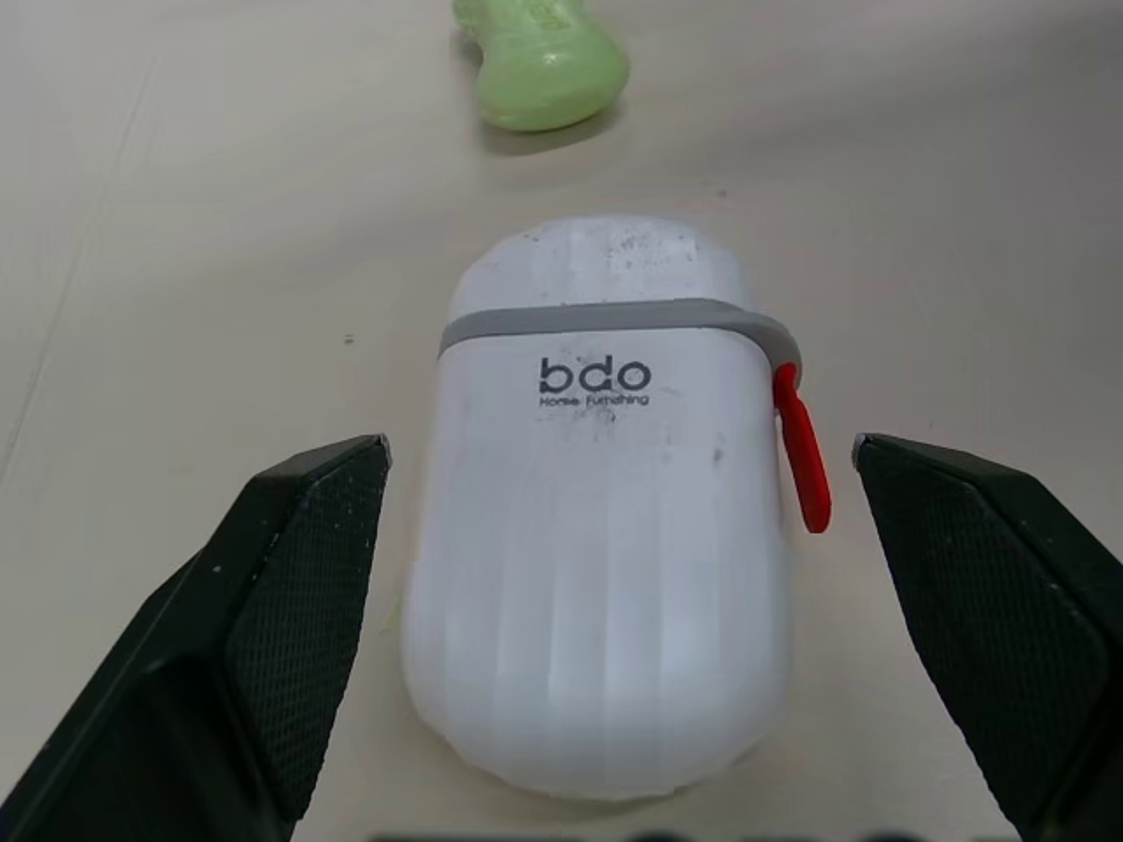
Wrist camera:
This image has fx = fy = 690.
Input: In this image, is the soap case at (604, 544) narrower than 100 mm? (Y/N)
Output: Y
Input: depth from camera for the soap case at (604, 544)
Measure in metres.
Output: 0.116 m
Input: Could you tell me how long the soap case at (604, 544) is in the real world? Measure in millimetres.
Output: 117 mm
